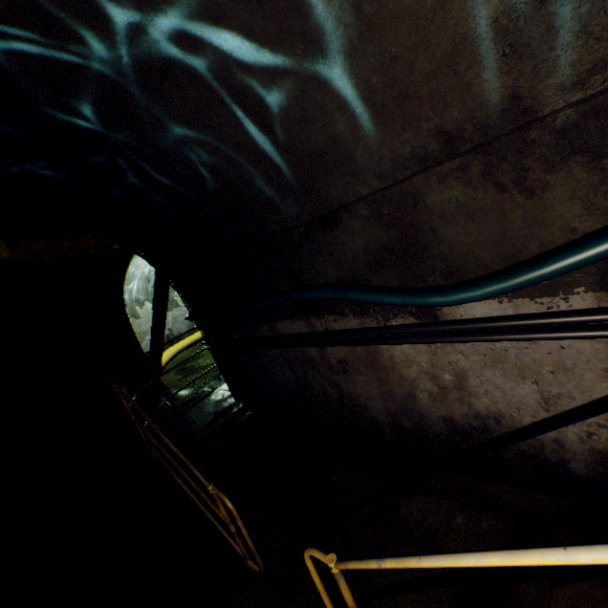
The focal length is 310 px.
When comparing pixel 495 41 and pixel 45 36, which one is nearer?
pixel 495 41

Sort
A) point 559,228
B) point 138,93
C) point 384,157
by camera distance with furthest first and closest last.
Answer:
point 138,93 > point 384,157 > point 559,228

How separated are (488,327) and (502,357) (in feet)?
0.95

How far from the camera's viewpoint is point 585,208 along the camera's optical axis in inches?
62.0

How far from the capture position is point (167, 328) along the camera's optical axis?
13.7 meters

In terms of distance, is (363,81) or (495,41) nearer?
(495,41)

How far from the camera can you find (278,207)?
2687mm

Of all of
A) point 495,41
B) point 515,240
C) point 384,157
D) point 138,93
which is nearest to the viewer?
point 495,41

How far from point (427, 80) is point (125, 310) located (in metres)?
9.00

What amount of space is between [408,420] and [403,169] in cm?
225

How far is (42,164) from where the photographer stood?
2.92 metres

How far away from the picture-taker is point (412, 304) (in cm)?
227

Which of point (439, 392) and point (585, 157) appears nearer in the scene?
point (585, 157)

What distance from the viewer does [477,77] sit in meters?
1.51

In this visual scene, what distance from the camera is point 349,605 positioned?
1.96 metres

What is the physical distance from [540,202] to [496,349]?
101cm

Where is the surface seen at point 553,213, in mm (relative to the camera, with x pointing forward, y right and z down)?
(1658, 1355, -490)

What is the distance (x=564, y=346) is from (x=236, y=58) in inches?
104

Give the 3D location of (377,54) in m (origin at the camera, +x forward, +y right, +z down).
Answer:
(1.59, 0.38, -1.30)

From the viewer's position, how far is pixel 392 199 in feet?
6.95

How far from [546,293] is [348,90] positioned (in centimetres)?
169

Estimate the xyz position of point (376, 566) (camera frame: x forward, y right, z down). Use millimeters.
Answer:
(1553, 367, 1331)

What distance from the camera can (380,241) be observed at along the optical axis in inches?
92.3
